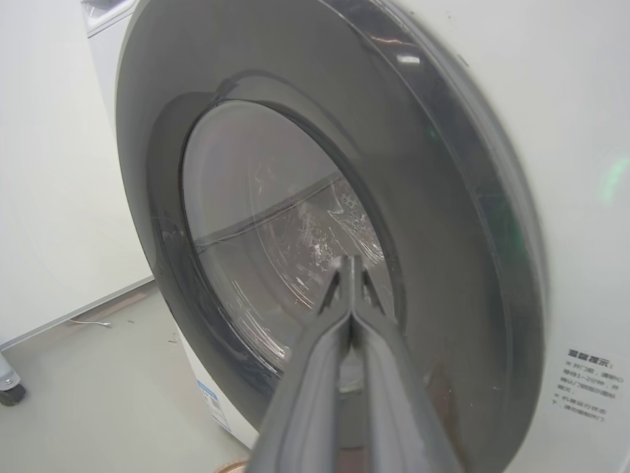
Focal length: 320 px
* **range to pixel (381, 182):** 0.174 m
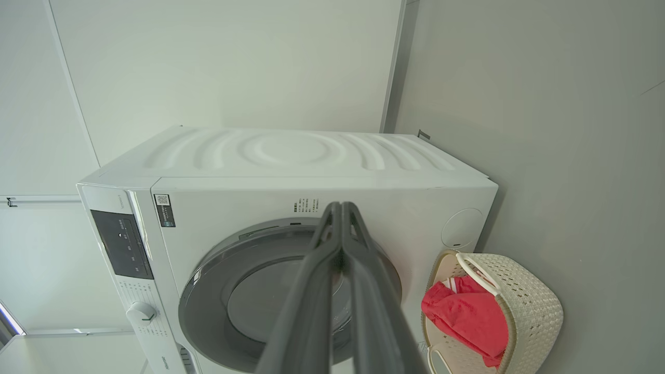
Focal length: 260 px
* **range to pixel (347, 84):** 0.975 m
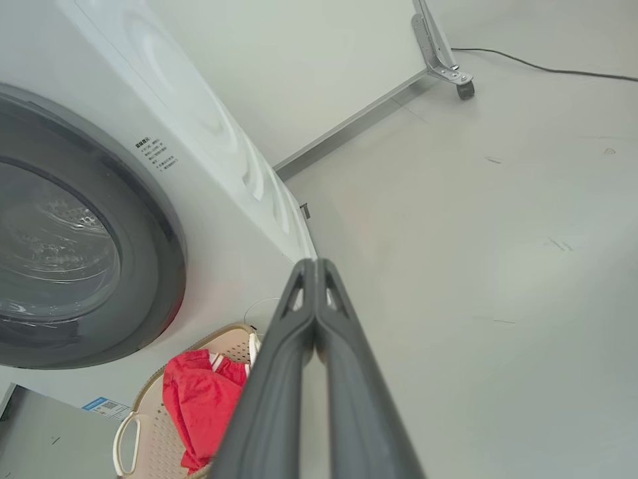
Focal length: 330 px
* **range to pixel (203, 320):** 0.593 m
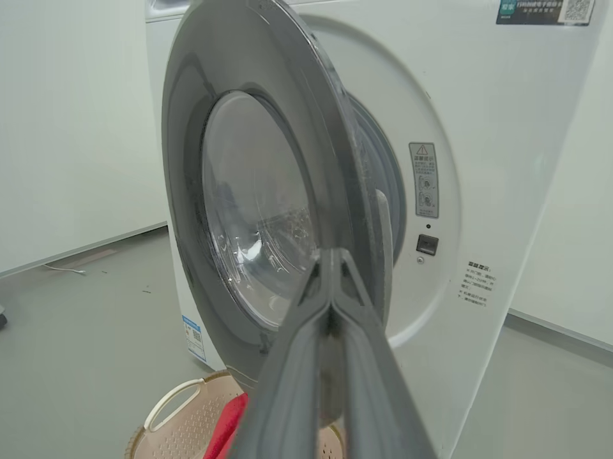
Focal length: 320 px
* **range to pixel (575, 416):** 0.604 m
